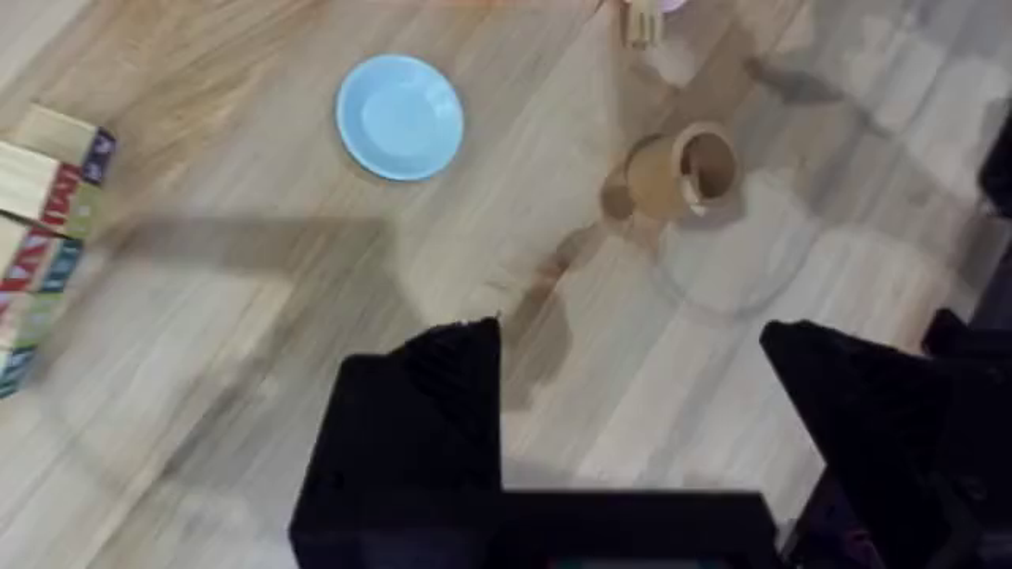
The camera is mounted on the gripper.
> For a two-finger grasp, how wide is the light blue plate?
0.081 m.
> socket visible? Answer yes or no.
No.
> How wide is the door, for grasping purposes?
No door visible.
